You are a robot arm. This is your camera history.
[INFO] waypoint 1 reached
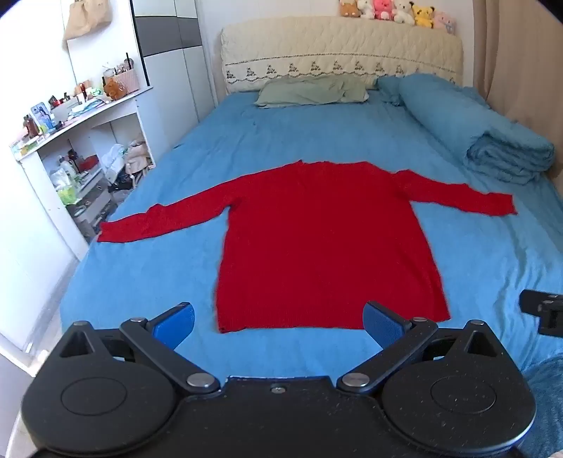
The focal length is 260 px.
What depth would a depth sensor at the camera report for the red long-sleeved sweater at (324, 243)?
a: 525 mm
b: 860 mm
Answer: a
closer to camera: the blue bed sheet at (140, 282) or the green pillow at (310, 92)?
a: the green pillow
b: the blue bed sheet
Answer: b
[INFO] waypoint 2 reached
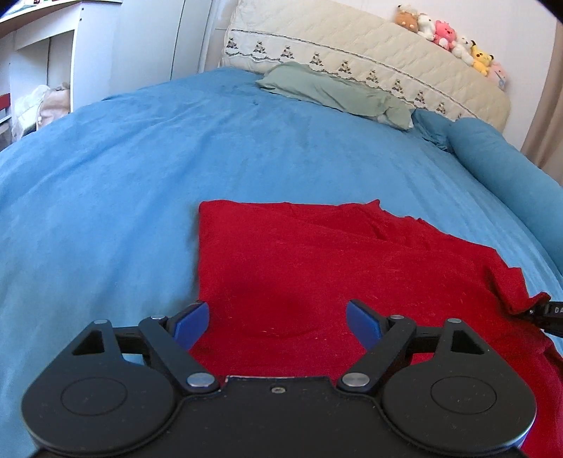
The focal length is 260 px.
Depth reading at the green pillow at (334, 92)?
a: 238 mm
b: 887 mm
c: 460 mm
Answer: b
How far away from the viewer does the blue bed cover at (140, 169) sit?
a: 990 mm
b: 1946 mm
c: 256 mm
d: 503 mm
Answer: c
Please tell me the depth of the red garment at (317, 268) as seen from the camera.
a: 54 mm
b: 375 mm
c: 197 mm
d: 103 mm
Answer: c
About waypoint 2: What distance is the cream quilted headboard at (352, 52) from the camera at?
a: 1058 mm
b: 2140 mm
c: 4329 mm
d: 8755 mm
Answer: a
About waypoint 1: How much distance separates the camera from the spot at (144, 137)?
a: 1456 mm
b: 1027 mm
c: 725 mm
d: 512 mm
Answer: b
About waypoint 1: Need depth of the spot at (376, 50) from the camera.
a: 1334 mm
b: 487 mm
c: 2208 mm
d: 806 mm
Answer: a
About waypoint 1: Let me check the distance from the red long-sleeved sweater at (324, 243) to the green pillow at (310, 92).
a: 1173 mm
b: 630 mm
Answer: a
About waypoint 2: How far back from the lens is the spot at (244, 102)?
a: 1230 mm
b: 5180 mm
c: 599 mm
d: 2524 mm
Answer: c
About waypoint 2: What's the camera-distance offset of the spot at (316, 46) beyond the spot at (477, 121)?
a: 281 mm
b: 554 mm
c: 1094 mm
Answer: a
